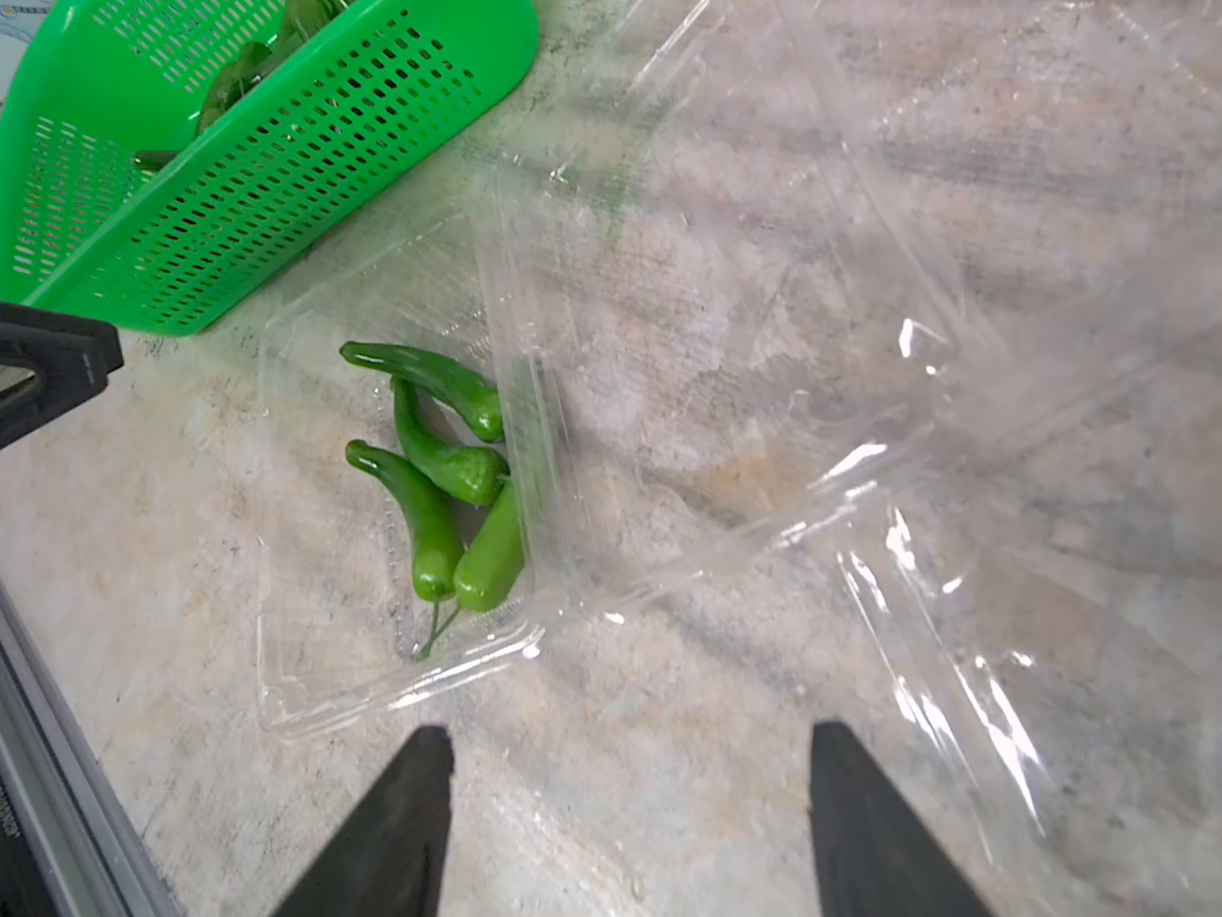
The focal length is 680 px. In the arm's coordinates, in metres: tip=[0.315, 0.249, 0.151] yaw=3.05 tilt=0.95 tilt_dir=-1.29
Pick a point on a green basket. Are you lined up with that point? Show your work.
Green basket: pixel (98, 240)
Where the gripper would land if it went straight down: (835, 734)
Gap right in the picture ~ -0.306 m
Gap up in the picture ~ 0.197 m
Picture right, in the arm's axes = (cos(yaw), sin(yaw)) = (cos(3.05), sin(3.05)) = (-0.996, 0.091)
Picture up, in the arm's axes = (-sin(yaw), cos(yaw)) = (-0.091, -0.996)
Move = gap right * picture right + gap up * picture up = -0.306 * (-0.996, 0.091) + 0.197 * (-0.091, -0.996) = (0.287, -0.224) m
Target = tip + move = (0.315, 0.249) + (0.287, -0.224) = (0.602, 0.025) m
Length of the move = sqrt(0.287**2 + (-0.224)**2) = 0.364 m
Lined up (within 0.02 m)? 0.364 >= 0.02, so no
